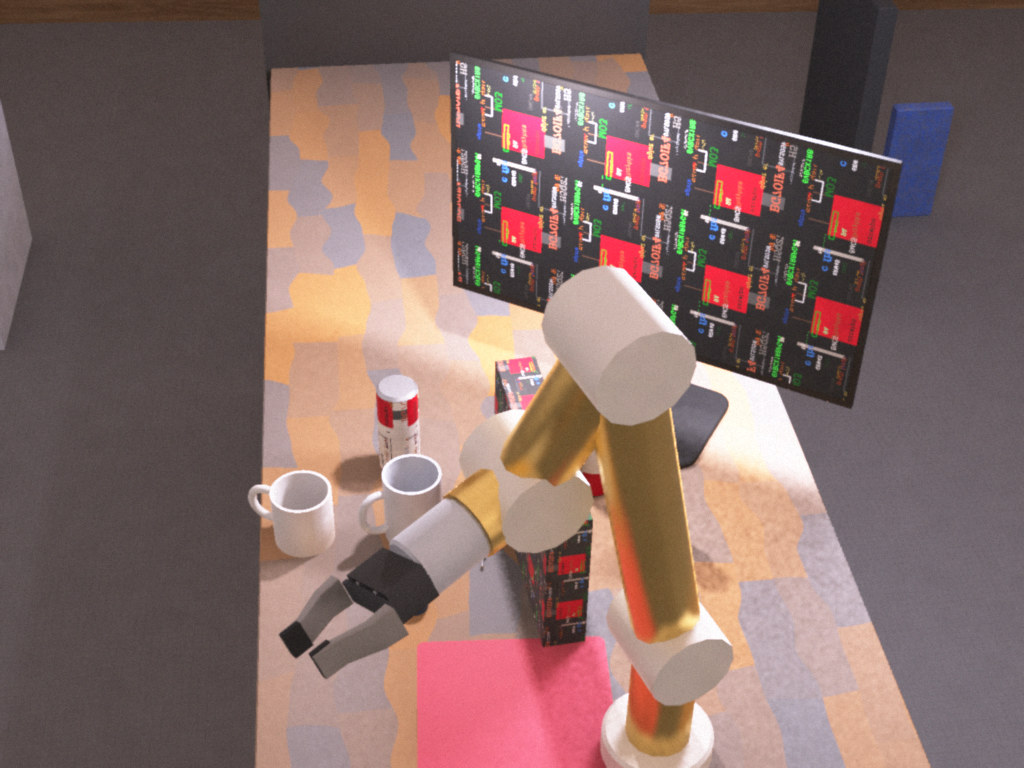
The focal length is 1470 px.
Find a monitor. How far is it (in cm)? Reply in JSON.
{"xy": [678, 222], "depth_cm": 180.6}
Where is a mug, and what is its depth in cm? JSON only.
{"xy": [302, 525], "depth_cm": 176.5}
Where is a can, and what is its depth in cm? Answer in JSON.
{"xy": [397, 418], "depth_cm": 184.6}
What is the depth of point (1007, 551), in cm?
293.5
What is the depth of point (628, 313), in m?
1.151
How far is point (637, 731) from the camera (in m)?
1.522
